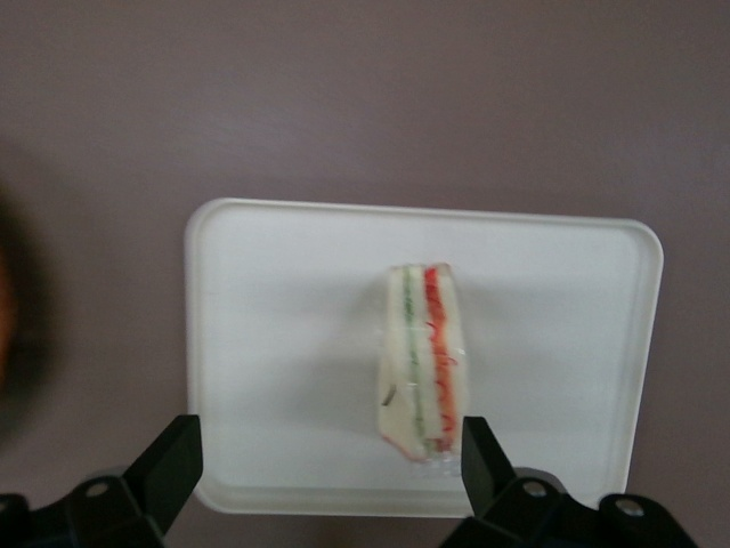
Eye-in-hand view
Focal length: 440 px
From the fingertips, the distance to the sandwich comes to 14.1cm.
